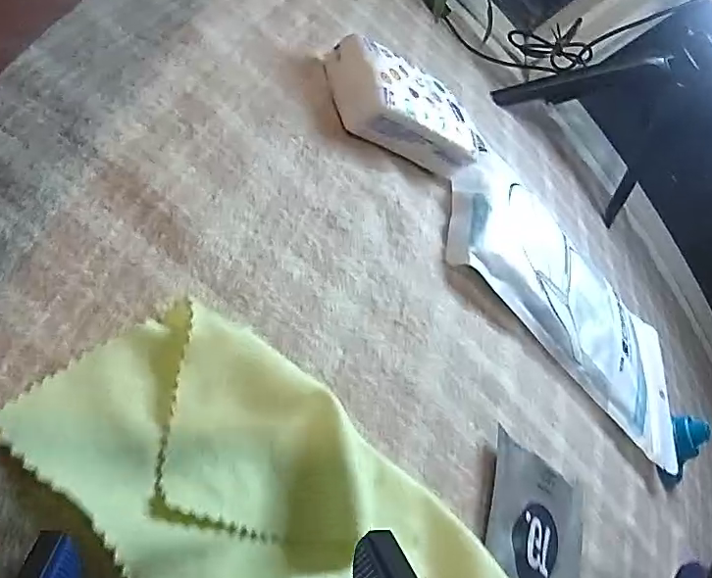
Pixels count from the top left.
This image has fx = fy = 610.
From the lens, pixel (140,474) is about 12.9 cm away.
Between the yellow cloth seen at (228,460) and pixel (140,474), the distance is 2.6 cm.
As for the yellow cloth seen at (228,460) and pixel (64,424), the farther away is the yellow cloth seen at (228,460).
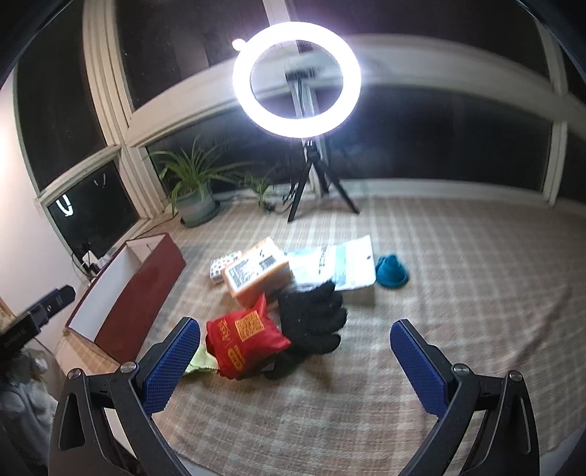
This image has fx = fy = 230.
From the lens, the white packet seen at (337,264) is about 39.0 cm away.
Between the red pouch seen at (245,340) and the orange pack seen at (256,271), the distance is 12.3 cm.
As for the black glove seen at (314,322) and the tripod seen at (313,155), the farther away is the tripod.
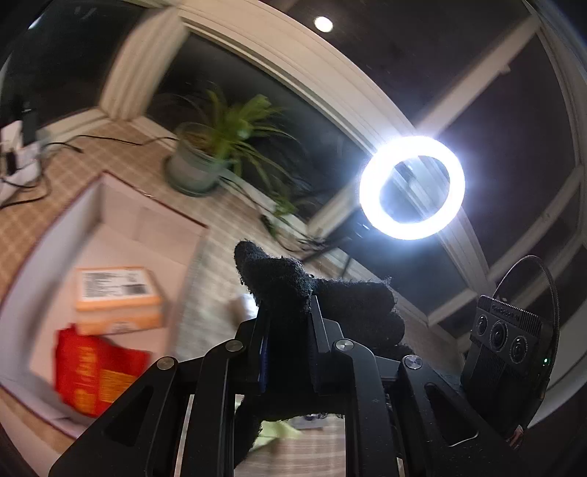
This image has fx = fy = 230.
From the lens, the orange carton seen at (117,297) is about 18.9 cm away.
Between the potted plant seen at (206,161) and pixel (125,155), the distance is 22.2 cm.
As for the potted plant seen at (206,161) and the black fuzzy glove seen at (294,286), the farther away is the potted plant.
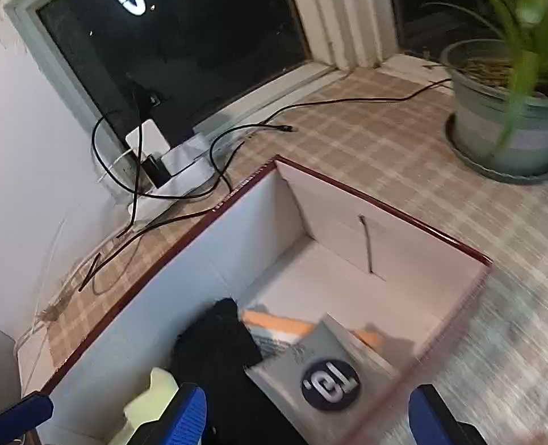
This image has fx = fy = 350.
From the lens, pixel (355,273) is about 30.7 cm away.
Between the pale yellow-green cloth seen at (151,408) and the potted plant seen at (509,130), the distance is 30.5 cm.
